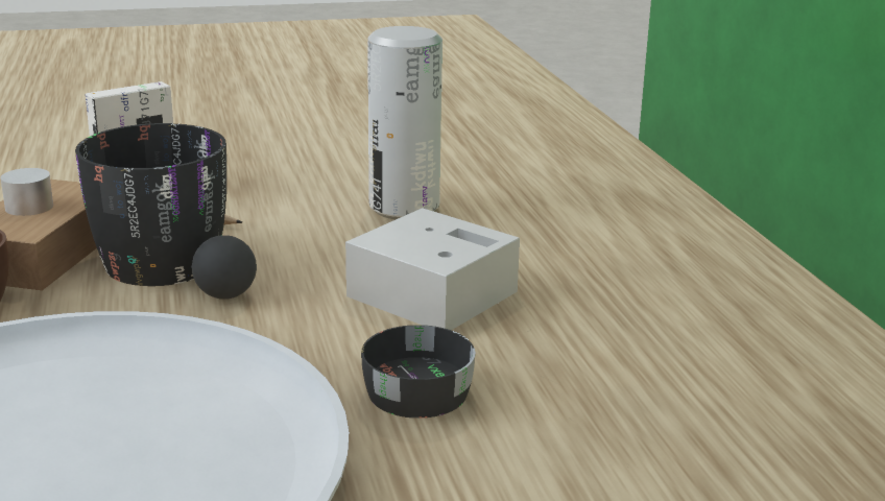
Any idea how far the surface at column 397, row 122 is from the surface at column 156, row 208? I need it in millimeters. About 191mm
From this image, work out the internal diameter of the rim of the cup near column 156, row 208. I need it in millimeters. About 89mm
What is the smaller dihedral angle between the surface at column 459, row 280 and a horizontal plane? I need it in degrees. About 90°
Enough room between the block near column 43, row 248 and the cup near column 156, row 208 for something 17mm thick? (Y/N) N
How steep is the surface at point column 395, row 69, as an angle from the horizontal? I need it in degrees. About 90°
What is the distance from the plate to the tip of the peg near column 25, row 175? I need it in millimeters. About 22mm
